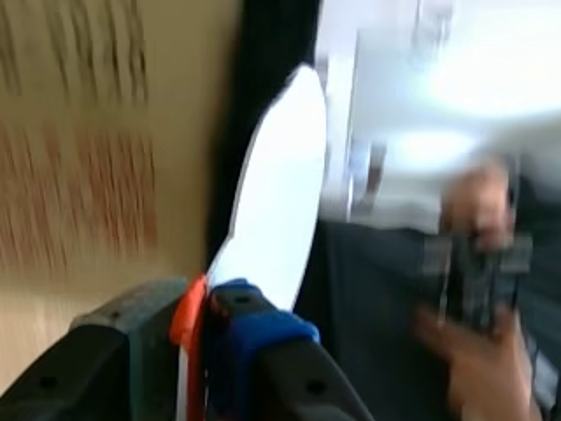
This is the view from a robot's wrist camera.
Q: In this image, is the surface at <81, 102> over 0.055 meters away from the camera? Yes or no?
A: Yes.
Q: please estimate depth for the surface at <519, 25>
I need it in m. Roughly is fine. Just the number.
A: 2.56
Q: Would the surface at <137, 179> be more than 0.062 meters from the camera in this shot? Yes or no?
A: Yes.
Q: What's the z-distance of the surface at <262, 221> from the camera, in m? Roughly is fine. Just the number.
A: 0.15
Q: Would you say the surface at <71, 227> is behind the surface at <542, 88>, depth-wise, from the camera's view? Yes or no?
A: No.
Q: Need depth of the surface at <55, 181> from the camera. I need it in m. Roughly is fine. Just the number.
A: 0.15
Q: How far apart, point to point, are the surface at <81, 102> and the surface at <262, 221>, in m? Roughly is fine. Just the number.
A: 0.05
